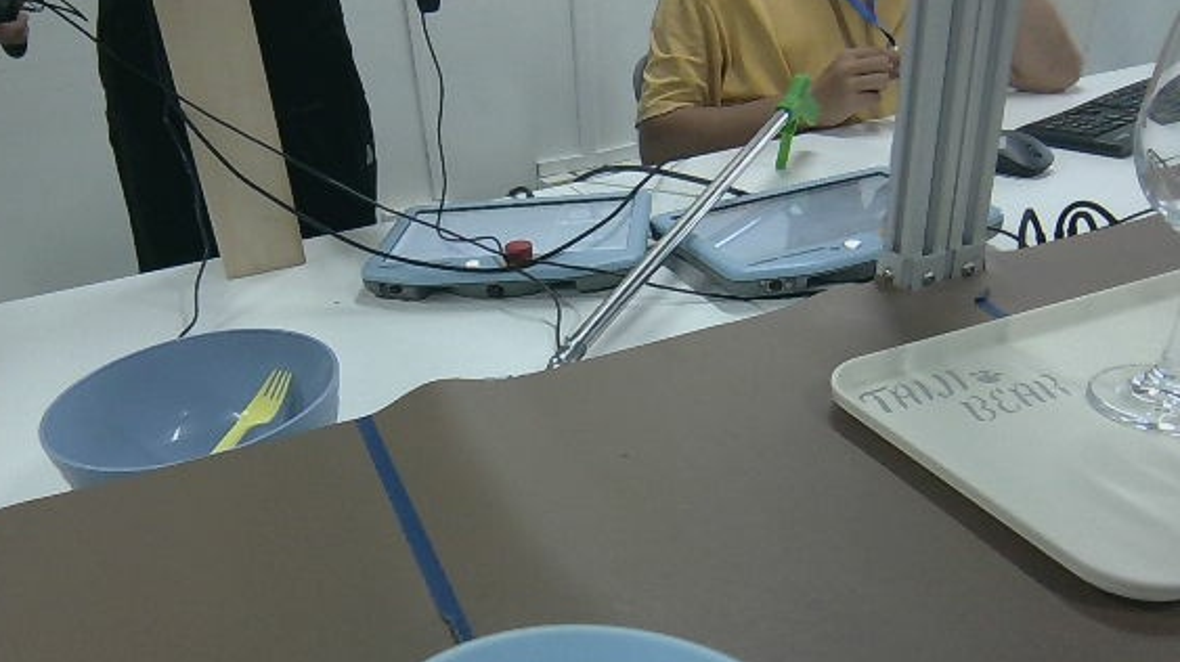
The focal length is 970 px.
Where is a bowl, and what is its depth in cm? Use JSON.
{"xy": [154, 409], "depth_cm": 70.7}
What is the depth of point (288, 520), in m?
0.496
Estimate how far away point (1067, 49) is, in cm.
140.2
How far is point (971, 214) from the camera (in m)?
0.631
